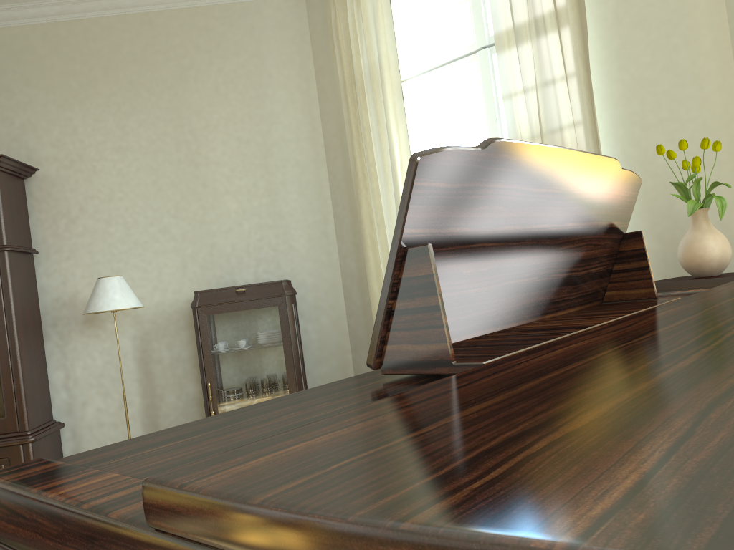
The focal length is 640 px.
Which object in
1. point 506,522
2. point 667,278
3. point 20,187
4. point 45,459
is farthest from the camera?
point 20,187

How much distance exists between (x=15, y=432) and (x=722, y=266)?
416 cm

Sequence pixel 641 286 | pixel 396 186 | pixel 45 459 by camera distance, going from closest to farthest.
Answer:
1. pixel 45 459
2. pixel 641 286
3. pixel 396 186

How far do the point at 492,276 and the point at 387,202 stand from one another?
126 inches

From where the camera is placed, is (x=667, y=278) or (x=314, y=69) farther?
(x=314, y=69)

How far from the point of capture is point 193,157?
184 inches

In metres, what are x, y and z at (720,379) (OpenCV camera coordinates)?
(0.21, 0.06, 0.39)

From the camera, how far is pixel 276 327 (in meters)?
4.14

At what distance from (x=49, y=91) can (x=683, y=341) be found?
16.6ft

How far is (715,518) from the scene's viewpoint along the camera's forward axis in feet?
0.63

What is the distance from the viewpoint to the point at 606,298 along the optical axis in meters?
1.28

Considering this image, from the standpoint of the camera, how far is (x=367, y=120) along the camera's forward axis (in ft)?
13.9

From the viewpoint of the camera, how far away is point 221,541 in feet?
0.93

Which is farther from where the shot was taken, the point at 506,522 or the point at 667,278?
the point at 667,278

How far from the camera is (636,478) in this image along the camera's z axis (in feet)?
0.77

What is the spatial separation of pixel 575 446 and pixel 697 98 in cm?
325

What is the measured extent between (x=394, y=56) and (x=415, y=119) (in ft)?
2.04

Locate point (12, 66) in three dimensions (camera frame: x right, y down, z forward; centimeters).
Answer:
(-259, -152, 464)

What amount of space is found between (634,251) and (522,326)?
1.21ft

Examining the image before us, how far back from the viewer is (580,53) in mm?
3257

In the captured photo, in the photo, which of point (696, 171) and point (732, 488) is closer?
point (732, 488)

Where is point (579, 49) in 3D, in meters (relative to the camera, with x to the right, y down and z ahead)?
(1.09, -1.16, 3.26)

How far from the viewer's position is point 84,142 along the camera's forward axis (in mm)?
4651
